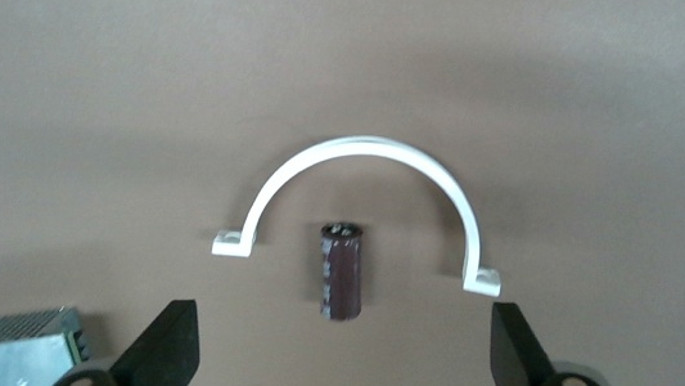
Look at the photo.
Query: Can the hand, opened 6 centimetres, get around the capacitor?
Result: yes
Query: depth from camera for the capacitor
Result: 33.4 centimetres
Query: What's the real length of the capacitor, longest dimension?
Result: 6.7 centimetres
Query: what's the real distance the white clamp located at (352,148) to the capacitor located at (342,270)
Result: 8.4 centimetres
